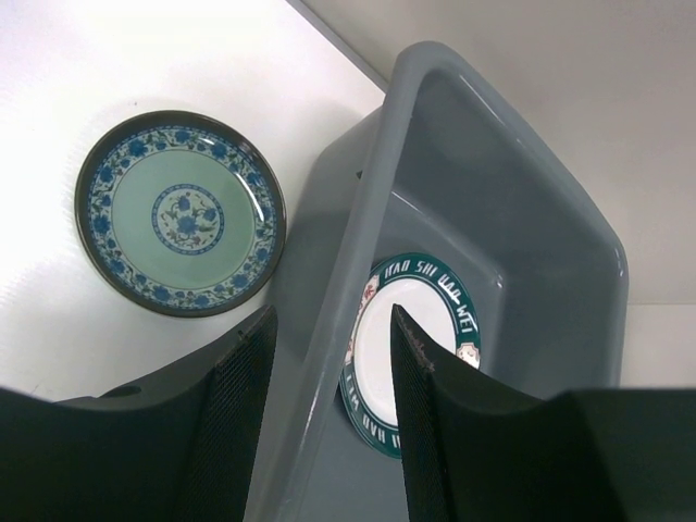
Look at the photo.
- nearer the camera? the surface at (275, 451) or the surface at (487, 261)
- The surface at (275, 451) is closer.
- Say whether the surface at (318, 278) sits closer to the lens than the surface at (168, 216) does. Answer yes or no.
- Yes.
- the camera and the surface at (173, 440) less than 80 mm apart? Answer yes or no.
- Yes.
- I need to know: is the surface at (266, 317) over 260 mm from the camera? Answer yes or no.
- No.
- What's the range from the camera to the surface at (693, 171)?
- Approximately 466 mm.
